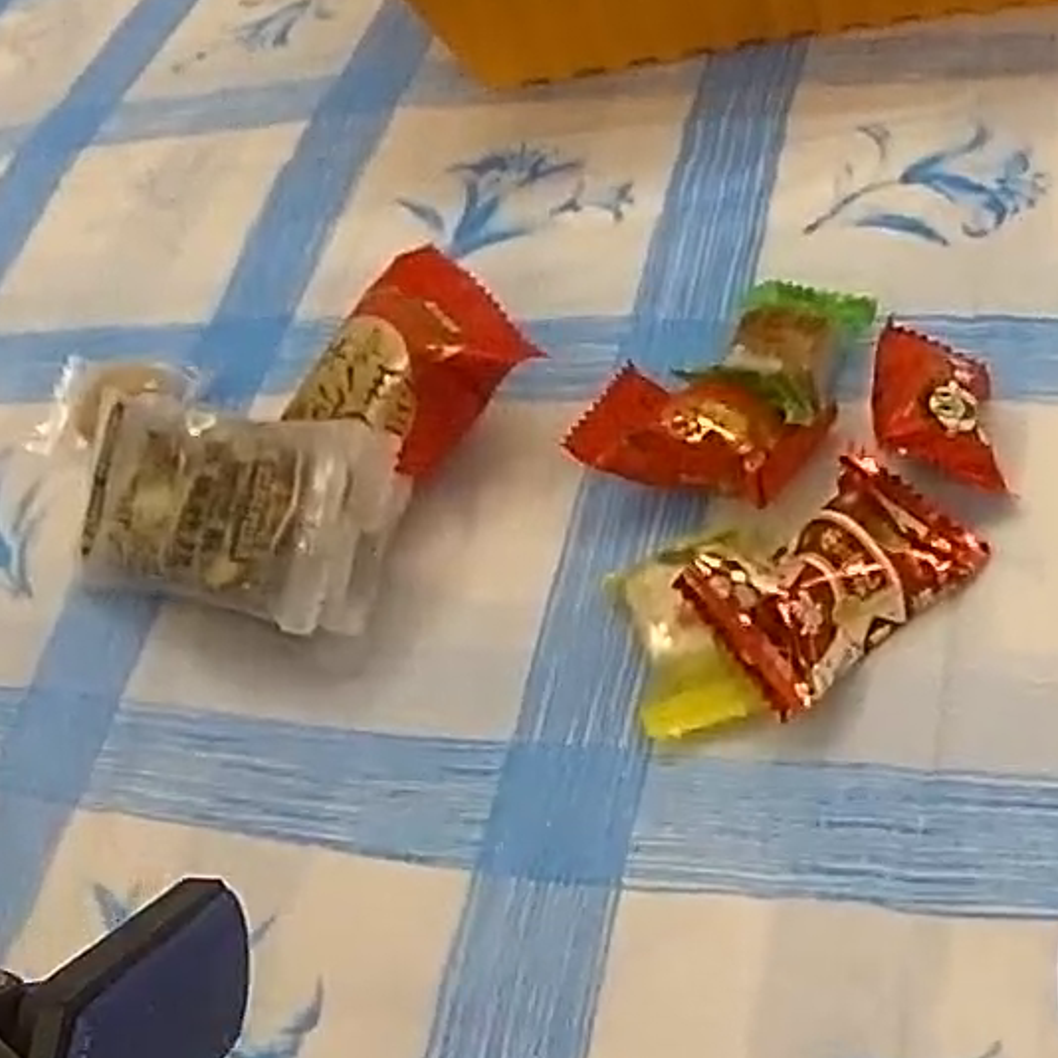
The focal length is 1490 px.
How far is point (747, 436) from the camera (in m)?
0.290
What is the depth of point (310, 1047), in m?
0.251
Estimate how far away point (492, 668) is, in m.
0.293
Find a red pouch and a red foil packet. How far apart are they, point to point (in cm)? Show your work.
Red pouch: pixel (421, 353), depth ≈ 30.5 cm
Red foil packet: pixel (872, 559), depth ≈ 27.3 cm
Difference in the image plane ≈ 9.9 cm
Depth difference = 30.5 - 27.3 = 3.2 cm
Straight-line distance = √(difference in the image plane² + depth difference²) = √(9.9² + 3.2²) = 10.4 cm
